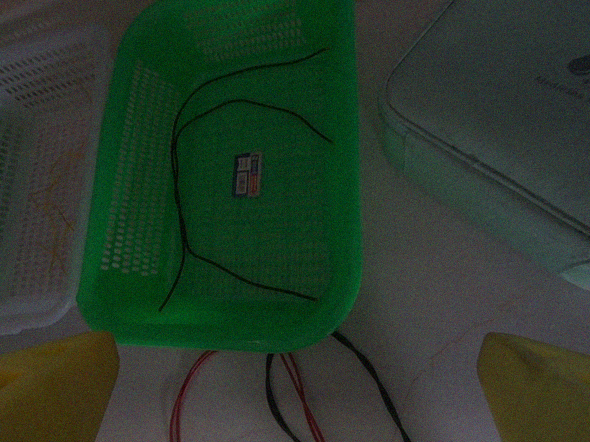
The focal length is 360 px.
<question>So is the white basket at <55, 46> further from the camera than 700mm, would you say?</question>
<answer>nope</answer>
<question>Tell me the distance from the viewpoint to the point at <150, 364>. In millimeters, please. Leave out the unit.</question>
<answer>396</answer>
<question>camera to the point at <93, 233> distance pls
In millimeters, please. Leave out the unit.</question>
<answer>343</answer>
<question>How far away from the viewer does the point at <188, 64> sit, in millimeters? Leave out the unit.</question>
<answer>462</answer>
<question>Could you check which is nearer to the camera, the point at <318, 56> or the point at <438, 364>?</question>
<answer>point at <438, 364></answer>
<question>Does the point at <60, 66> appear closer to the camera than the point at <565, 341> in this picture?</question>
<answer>nope</answer>
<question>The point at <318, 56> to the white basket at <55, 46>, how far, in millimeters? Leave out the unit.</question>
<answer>323</answer>
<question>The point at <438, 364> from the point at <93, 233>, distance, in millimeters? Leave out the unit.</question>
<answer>339</answer>
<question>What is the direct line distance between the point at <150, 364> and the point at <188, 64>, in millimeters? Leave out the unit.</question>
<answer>365</answer>
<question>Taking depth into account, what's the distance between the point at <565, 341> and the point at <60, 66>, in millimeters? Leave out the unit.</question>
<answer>632</answer>
